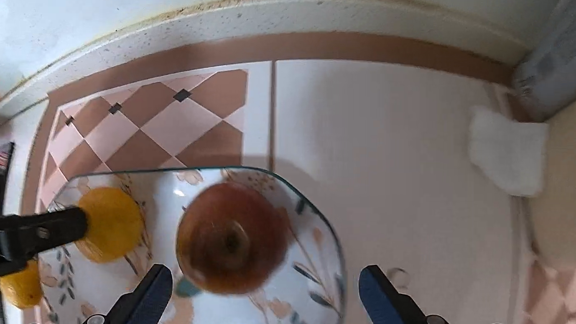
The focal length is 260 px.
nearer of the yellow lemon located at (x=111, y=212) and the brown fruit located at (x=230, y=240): the brown fruit
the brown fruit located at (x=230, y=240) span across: 5.4 centimetres
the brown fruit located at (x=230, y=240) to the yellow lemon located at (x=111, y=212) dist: 9.4 centimetres
